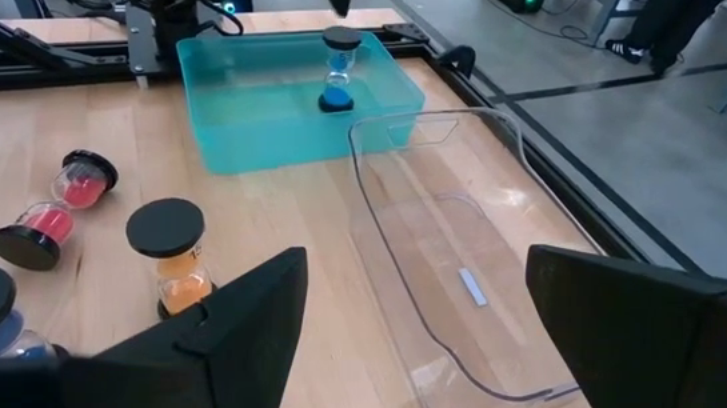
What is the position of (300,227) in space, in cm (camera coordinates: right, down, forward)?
(-6.1, 2.2, 42.8)

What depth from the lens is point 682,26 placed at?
2.482 meters

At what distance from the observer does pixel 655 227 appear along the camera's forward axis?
1.728 meters

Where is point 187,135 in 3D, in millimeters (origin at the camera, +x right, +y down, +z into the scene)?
(-201, -79, 502)

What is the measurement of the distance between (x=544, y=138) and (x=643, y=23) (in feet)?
4.160

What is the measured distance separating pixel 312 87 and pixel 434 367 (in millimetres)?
413

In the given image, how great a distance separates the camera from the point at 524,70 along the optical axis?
8.442ft

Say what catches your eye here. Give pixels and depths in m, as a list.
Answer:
- blue hourglass (339, 72): 0.535 m

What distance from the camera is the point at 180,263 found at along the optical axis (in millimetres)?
296

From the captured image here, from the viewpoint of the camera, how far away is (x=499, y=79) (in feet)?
8.043

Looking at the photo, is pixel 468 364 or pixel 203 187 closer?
pixel 468 364

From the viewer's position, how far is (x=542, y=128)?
214.2 centimetres

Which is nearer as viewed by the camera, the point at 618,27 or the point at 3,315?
the point at 3,315

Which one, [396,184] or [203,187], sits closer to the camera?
[203,187]

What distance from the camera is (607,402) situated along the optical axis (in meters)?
0.077

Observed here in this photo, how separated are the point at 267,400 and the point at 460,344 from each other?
0.305 meters

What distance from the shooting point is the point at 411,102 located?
509 millimetres

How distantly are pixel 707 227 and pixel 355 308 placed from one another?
2.031 m
